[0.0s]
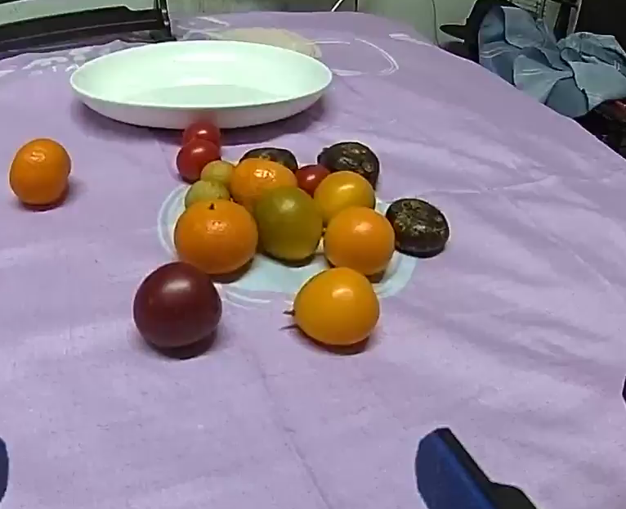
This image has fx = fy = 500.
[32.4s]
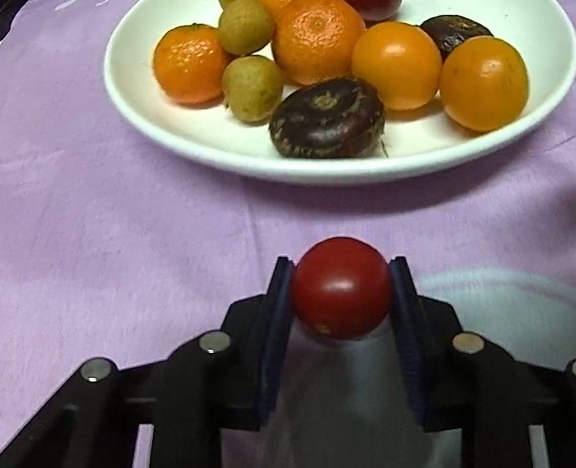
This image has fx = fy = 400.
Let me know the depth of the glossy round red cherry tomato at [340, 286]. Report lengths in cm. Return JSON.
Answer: {"result_cm": 10}
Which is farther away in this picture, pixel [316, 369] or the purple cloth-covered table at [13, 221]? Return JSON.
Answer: {"result": "purple cloth-covered table at [13, 221]"}
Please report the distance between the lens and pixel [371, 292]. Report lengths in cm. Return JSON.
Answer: {"result_cm": 10}
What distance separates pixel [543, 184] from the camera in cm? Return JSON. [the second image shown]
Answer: {"result_cm": 14}
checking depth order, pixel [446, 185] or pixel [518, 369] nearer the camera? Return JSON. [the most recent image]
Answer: {"result": "pixel [518, 369]"}
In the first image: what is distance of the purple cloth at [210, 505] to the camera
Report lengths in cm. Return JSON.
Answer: {"result_cm": 16}
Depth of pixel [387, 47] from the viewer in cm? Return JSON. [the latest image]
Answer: {"result_cm": 14}
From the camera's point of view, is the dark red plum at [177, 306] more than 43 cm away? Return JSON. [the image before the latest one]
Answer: {"result": false}
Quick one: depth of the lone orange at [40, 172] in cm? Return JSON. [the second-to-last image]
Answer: {"result_cm": 28}
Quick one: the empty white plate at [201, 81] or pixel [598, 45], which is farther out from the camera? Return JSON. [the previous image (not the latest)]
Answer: {"result": "pixel [598, 45]"}
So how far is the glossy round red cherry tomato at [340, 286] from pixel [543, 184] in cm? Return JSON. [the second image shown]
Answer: {"result_cm": 10}
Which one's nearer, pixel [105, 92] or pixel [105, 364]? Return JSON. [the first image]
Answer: {"result": "pixel [105, 364]"}
